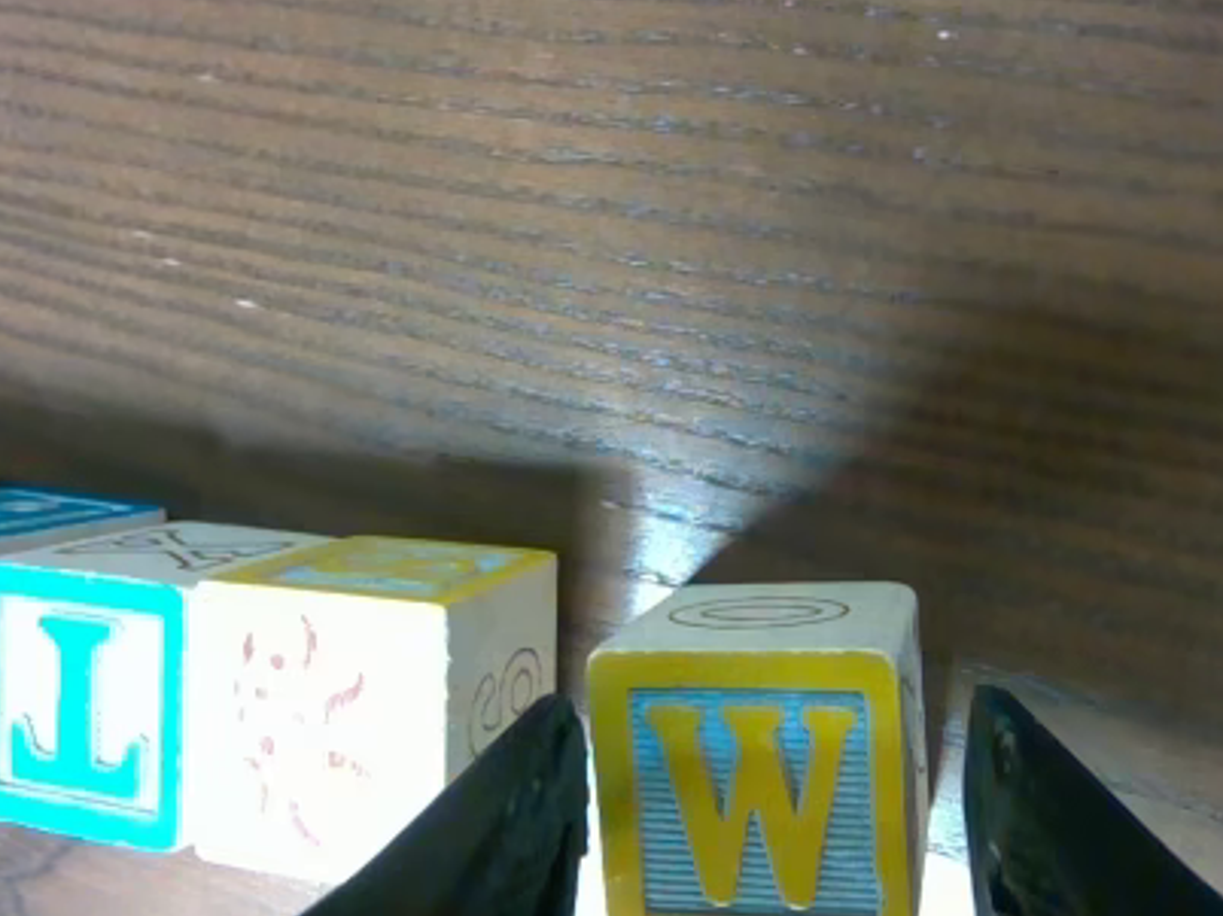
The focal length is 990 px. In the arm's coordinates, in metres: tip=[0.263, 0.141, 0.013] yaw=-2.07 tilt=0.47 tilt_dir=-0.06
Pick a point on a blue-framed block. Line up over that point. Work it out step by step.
Blue-framed block: pixel (80, 774)
Where the gripper would land: (755, 778)
Gap right in the picture ≈ -0.075 m
Gap up in the picture ≈ -0.005 m
Picture right, in the arm's axes = (cos(yaw), sin(yaw)) = (cos(-2.07), sin(-2.07)) = (-0.479, -0.878)
Picture up, in the arm's axes = (-sin(yaw), cos(yaw)) = (0.878, -0.479)
Move = gap right × picture right + gap up × picture up = -0.075 × (-0.479, -0.878) + (-0.005) × (0.878, -0.479) = (0.032, 0.068) m
New position = tip + move = (0.263, 0.141) + (0.032, 0.068) = (0.295, 0.209) m
Distance to move = √(0.032² + 0.068²) = 0.075 m
Lined up to begin with (within 0.02 m)? 0.075 ≥ 0.02, so no
